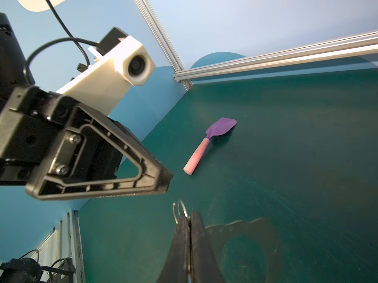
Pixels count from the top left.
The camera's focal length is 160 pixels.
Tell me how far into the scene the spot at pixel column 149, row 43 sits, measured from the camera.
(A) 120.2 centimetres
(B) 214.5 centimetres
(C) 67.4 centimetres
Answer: C
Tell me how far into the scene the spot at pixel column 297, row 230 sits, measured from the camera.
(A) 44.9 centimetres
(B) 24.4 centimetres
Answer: B
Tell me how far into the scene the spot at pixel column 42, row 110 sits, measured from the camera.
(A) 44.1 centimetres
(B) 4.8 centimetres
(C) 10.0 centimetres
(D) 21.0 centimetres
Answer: C
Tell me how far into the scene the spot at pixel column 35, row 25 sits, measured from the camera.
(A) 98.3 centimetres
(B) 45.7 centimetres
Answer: B
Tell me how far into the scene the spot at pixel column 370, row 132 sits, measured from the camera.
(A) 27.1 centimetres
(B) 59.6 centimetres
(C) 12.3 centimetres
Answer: A
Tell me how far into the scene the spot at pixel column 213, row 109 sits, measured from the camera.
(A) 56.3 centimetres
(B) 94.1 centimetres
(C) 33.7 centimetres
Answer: A
